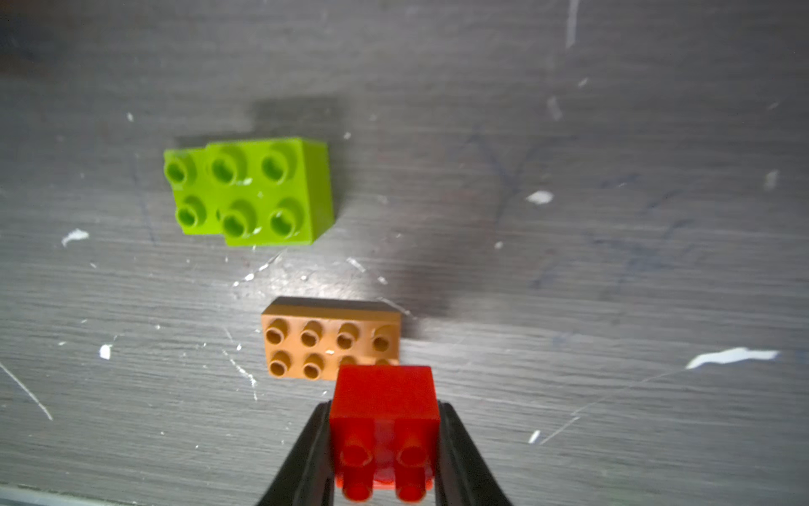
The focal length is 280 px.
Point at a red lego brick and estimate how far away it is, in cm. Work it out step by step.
Location: (383, 418)
Edge pixels: (331, 432), (438, 434)
Span in the image = √((438 - 331)² + (434 - 432)²) = 107 px
Physical span ≈ 2.9 cm
Distance = focal length × physical span / span in the image = 280 × 2.9 / 107 = 7.6 cm
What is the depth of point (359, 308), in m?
0.129
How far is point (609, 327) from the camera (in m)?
0.120
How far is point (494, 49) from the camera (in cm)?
9.5
